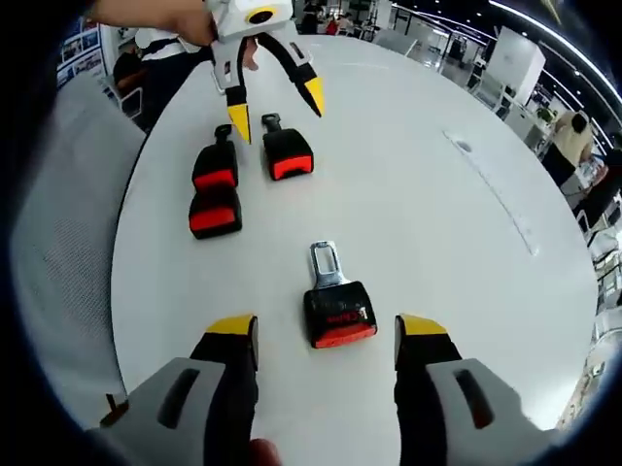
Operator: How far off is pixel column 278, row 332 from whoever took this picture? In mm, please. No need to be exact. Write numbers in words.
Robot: One hundred fifty-five millimetres.
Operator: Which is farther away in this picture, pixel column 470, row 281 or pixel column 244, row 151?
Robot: Pixel column 244, row 151.
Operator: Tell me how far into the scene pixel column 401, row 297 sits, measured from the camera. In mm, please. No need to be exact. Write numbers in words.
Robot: One hundred seventy-nine millimetres.
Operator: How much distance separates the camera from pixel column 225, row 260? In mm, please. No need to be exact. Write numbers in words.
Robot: One hundred eighty-three millimetres.
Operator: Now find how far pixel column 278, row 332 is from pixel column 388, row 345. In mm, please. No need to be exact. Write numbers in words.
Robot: Ninety-six millimetres.
